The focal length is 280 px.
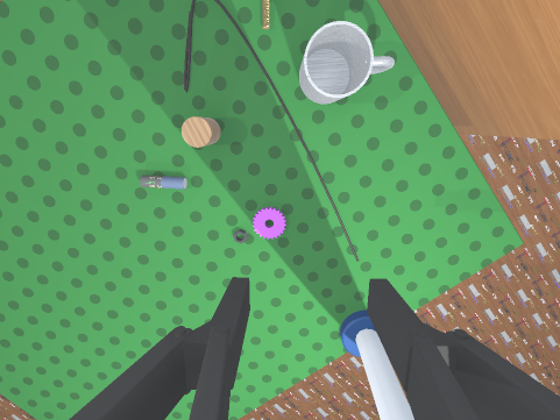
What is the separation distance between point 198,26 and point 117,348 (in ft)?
1.87

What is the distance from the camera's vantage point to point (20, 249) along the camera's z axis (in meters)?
0.49

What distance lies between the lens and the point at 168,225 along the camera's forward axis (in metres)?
0.47

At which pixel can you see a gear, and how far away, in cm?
(269, 215), 45.4 cm

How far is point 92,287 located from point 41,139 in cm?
25.6

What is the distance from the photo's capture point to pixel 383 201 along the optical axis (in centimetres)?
45.3

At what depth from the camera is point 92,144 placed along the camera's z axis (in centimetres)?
43.4

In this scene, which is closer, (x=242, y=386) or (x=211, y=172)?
(x=211, y=172)

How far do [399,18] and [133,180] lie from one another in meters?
0.89

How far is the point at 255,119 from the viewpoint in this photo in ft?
1.38

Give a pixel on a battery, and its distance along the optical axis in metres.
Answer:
[163, 182], 0.431 metres

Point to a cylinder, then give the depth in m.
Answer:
[200, 132], 0.370 m

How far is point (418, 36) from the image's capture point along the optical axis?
2.714ft

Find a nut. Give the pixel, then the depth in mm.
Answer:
[240, 240], 469 mm

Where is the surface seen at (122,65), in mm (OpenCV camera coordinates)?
(-219, -202, 402)

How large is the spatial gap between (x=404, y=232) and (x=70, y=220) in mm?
548

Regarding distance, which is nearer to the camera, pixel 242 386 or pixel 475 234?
pixel 475 234

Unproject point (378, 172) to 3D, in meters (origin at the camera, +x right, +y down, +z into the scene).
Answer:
(0.155, -0.058, 0.440)

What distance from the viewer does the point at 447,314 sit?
125.1cm

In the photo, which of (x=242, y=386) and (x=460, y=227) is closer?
(x=460, y=227)

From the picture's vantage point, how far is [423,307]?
4.074ft

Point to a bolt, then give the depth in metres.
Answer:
[266, 6], 0.368 metres

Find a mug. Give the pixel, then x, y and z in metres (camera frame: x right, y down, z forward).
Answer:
(339,62), at (0.083, -0.205, 0.392)
